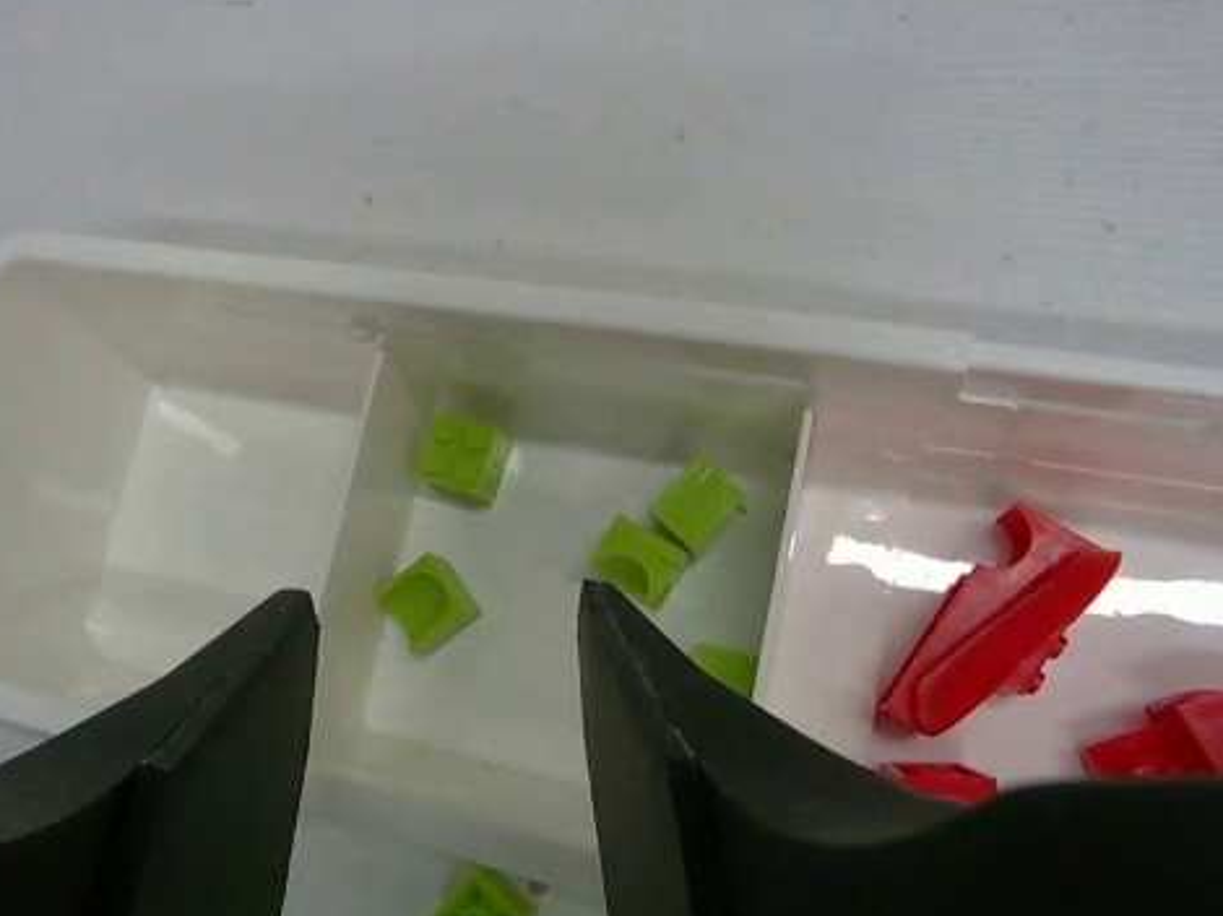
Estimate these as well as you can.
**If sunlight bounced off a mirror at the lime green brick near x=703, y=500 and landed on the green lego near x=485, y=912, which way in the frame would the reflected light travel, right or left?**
left

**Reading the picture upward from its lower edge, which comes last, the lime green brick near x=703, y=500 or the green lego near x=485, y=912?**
the lime green brick

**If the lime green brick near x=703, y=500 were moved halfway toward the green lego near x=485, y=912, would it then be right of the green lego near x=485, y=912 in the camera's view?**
yes

